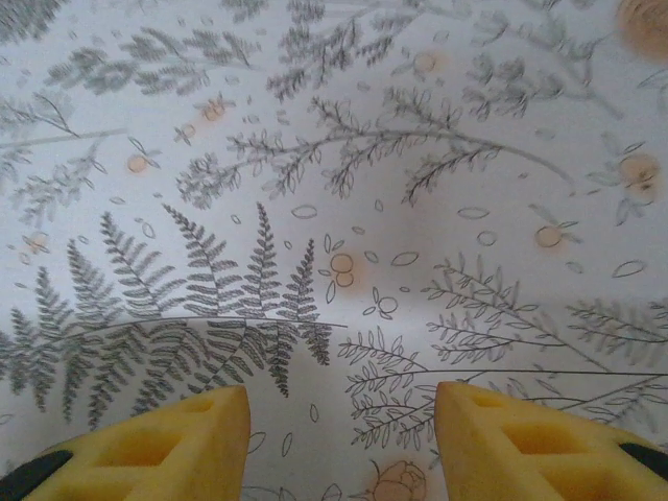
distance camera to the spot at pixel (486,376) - 5.7 in
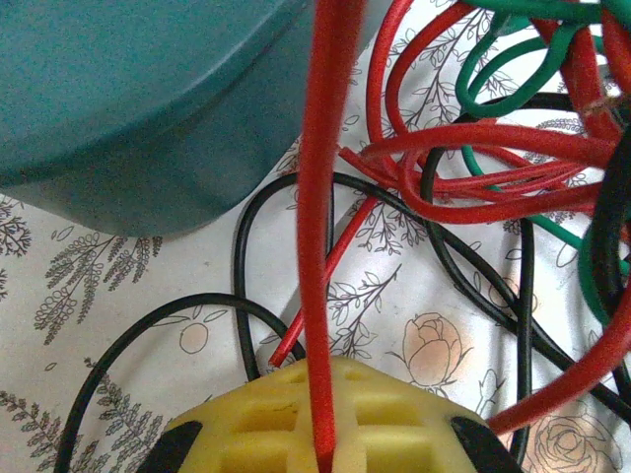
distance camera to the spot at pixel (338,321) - 4.2 in
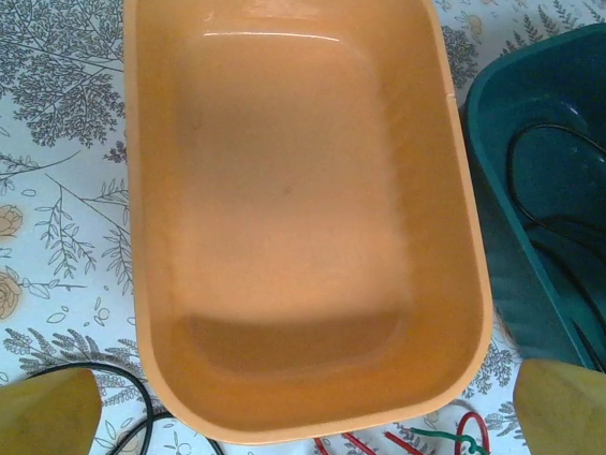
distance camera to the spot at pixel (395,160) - 10.8 in
